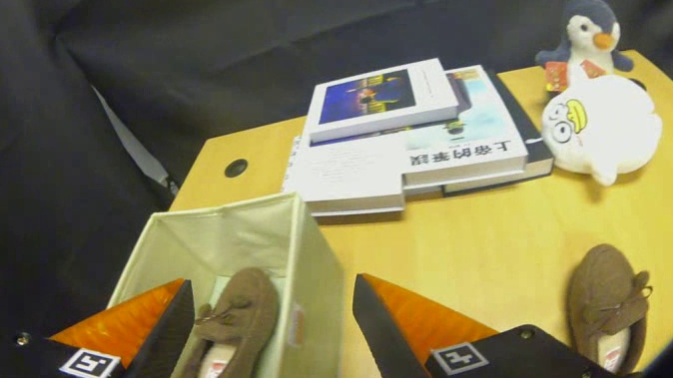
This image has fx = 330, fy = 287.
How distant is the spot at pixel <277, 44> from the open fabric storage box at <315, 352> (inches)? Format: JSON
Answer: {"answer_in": 27}
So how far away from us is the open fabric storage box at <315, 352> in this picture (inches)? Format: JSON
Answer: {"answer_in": 10}
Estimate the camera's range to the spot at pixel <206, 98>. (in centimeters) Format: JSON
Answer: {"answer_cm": 76}
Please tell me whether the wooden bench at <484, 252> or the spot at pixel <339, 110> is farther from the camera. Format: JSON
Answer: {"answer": "spot at pixel <339, 110>"}
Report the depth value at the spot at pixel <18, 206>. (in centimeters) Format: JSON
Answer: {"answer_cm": 50}
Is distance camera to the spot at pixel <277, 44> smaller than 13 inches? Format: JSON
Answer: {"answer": false}
